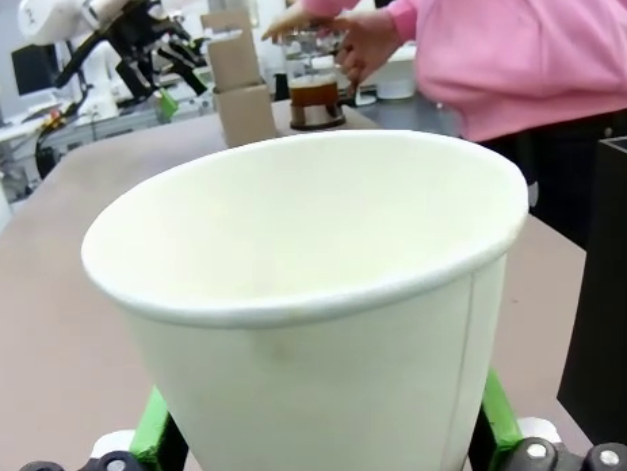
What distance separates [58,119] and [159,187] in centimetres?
255.5

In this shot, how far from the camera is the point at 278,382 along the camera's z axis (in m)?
0.07

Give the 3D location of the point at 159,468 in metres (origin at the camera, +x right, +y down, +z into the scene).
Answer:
(-0.034, 0.052, 0.097)

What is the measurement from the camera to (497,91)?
0.51m

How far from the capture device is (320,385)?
70mm

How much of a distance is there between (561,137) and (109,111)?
7.104 ft

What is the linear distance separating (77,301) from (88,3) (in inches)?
17.44

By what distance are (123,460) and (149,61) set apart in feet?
2.18

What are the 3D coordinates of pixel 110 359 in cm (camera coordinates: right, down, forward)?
(-14.4, 8.8, 32.4)

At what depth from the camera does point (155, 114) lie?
224.0cm

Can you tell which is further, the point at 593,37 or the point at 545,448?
the point at 593,37

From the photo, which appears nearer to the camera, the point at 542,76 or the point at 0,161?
the point at 542,76

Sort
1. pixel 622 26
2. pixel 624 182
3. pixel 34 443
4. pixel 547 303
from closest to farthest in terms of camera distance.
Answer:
pixel 624 182, pixel 34 443, pixel 547 303, pixel 622 26

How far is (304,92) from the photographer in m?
0.82

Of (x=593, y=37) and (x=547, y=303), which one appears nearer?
(x=547, y=303)

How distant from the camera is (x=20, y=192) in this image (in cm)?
230.2

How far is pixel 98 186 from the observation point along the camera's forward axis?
722 millimetres

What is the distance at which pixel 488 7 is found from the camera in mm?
491

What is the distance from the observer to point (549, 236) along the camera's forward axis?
399mm

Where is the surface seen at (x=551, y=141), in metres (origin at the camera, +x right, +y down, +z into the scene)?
(0.267, -0.106, 0.504)

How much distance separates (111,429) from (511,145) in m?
0.51

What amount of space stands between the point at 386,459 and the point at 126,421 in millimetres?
233

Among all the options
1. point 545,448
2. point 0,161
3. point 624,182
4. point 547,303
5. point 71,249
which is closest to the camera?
point 545,448
